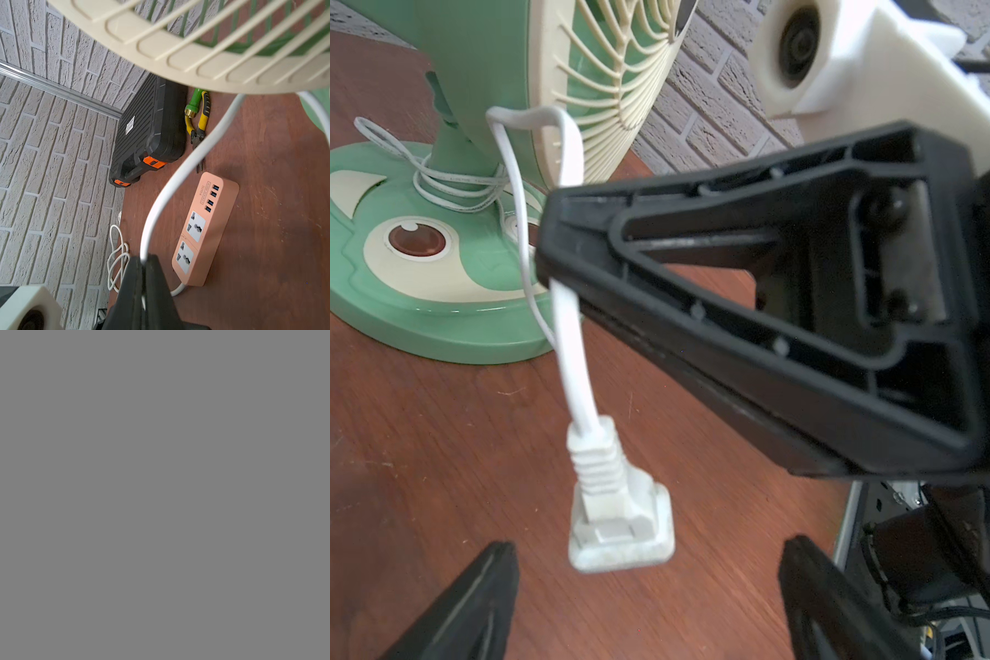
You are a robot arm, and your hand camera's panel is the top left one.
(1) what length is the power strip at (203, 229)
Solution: about 158 millimeters
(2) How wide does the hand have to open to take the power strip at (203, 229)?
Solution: about 59 millimeters
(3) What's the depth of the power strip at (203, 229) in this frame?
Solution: about 266 millimeters
